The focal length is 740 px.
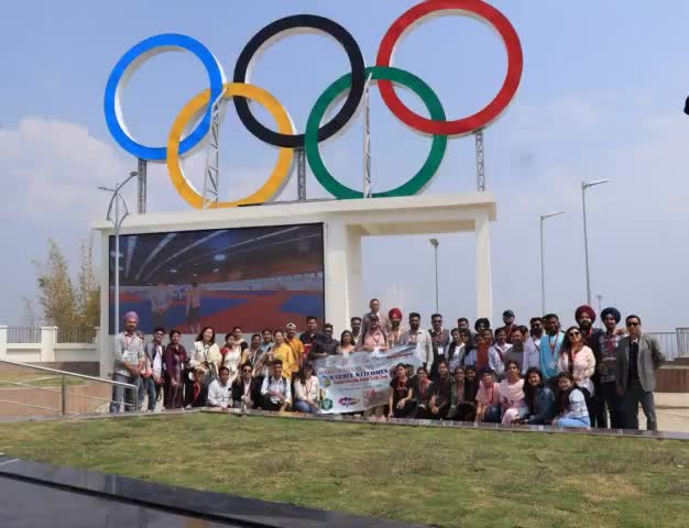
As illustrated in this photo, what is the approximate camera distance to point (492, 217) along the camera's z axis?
18984 mm

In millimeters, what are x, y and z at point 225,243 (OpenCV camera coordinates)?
(-3145, -536, 19500)

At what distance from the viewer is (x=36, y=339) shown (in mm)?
27438

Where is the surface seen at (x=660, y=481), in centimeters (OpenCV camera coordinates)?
(233, 160, 545)

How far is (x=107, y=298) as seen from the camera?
66.8 feet

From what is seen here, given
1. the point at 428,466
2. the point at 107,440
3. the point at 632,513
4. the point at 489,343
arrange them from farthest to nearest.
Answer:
1. the point at 489,343
2. the point at 107,440
3. the point at 428,466
4. the point at 632,513

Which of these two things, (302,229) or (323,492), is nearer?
(323,492)

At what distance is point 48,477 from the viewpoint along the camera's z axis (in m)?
5.21

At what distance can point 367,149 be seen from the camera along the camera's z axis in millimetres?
19484

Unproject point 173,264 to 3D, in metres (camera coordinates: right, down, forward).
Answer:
(-4.57, 0.01, 19.77)

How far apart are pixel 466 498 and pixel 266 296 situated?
14394mm

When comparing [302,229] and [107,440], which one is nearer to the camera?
[107,440]

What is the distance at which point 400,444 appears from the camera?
733cm

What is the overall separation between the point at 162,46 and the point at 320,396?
1483 centimetres

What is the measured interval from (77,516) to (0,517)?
0.43 metres

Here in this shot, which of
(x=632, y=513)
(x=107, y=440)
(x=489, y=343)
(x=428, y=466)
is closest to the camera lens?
(x=632, y=513)

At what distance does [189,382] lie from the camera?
11469mm

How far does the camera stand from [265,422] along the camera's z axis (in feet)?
30.5

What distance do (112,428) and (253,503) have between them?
4.85 metres

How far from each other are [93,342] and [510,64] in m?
19.6

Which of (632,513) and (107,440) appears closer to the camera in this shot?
(632,513)

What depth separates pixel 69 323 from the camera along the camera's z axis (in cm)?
4194

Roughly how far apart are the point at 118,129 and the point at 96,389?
8.37 metres
